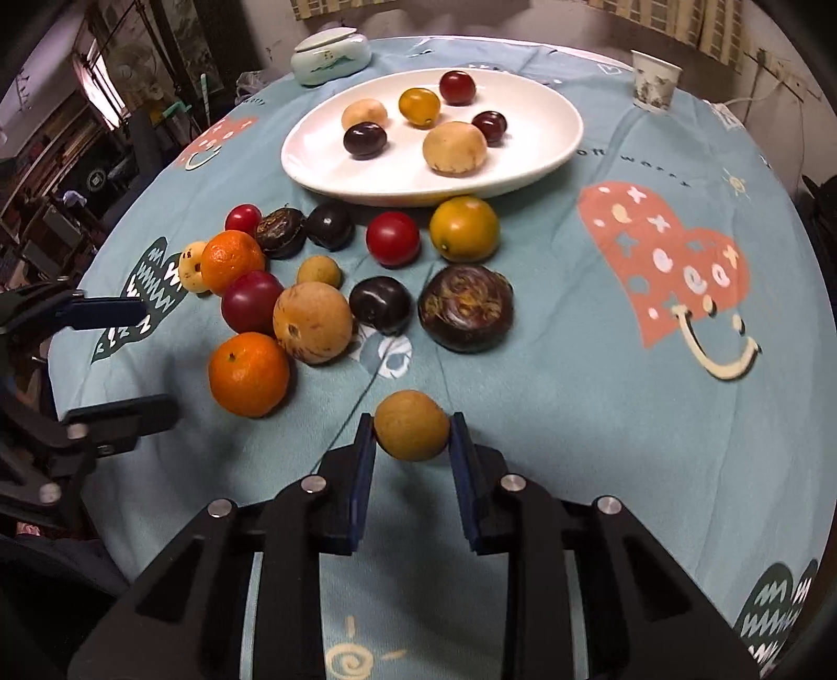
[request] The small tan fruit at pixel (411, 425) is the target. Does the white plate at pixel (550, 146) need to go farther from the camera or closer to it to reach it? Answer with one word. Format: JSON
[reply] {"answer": "closer"}
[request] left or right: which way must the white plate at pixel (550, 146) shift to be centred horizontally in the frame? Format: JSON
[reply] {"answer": "left"}
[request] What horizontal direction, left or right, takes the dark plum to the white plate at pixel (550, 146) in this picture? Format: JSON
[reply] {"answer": "right"}
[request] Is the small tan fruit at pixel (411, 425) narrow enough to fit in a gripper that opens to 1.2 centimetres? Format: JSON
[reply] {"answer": false}
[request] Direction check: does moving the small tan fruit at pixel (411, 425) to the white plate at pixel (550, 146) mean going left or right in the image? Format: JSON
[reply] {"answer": "right"}
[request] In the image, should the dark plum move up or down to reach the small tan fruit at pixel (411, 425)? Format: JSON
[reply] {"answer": "down"}
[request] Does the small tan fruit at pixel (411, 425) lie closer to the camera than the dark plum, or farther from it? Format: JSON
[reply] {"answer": "closer"}
